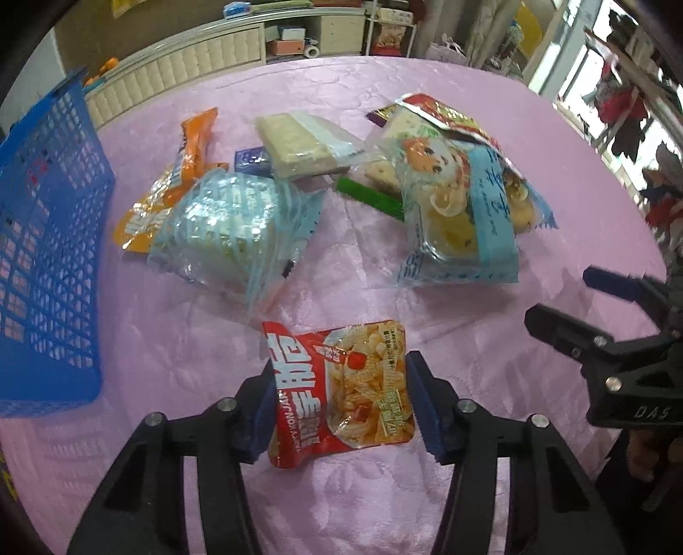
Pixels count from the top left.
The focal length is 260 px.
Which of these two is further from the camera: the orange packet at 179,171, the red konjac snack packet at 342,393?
The orange packet.
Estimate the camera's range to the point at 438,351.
0.124 meters.
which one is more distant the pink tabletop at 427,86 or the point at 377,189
The pink tabletop at 427,86.
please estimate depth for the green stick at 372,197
0.155 meters.
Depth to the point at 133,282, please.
0.123 meters.
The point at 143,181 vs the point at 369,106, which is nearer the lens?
The point at 143,181.
